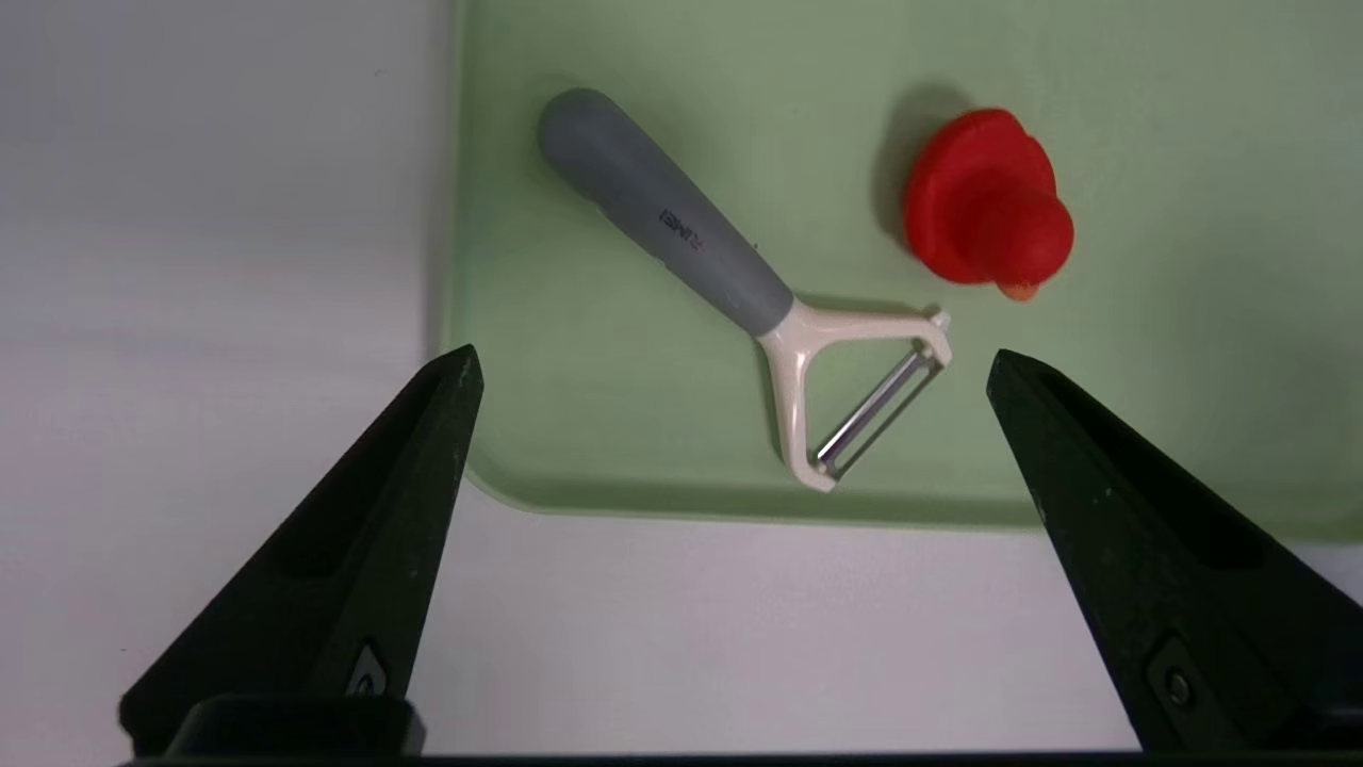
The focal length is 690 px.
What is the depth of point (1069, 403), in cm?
10.1
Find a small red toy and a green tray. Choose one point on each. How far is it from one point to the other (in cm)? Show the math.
Small red toy: pixel (986, 216), depth ≈ 18.6 cm
Green tray: pixel (1185, 99), depth ≈ 21.6 cm
Difference in the image plane ≈ 9.0 cm
Depth difference = 21.6 − 18.6 = 3.0 cm
Straight-line distance = √(difference in the image plane² + depth difference²) = √(9.0² + 3.0²) = 9.5 cm
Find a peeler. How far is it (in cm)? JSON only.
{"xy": [598, 147], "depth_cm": 17.1}
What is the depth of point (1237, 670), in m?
0.068
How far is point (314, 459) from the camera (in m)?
0.207
